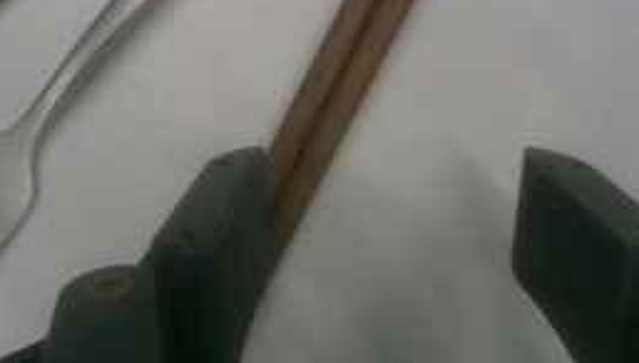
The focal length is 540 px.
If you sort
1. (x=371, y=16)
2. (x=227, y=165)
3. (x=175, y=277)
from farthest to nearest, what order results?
(x=371, y=16)
(x=227, y=165)
(x=175, y=277)

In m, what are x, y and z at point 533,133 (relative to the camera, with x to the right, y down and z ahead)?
(0.047, -0.011, 0.118)

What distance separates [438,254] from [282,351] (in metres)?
0.04

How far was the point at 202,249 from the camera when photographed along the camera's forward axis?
67mm

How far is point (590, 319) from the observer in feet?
0.24

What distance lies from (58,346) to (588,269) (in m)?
0.07

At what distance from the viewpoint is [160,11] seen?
0.12 m

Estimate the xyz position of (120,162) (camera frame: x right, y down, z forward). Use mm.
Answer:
(-43, -4, 120)

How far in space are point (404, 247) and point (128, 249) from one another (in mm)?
60

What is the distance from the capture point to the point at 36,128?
11.9cm

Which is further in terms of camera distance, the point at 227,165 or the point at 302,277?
the point at 302,277

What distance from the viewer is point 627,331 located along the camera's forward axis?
0.225 ft

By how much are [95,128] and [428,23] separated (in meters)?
0.08

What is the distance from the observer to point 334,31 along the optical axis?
0.12 meters

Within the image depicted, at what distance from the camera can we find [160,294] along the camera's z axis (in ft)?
0.22

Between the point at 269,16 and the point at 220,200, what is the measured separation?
59 mm

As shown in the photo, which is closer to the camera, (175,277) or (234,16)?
(175,277)

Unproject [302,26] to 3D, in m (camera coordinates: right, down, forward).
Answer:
(-0.004, -0.035, 0.120)

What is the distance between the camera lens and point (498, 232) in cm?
11.7

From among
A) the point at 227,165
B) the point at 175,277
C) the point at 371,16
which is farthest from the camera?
the point at 371,16

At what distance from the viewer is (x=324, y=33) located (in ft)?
0.39

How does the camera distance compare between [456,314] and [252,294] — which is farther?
[456,314]

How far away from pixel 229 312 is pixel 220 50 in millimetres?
68
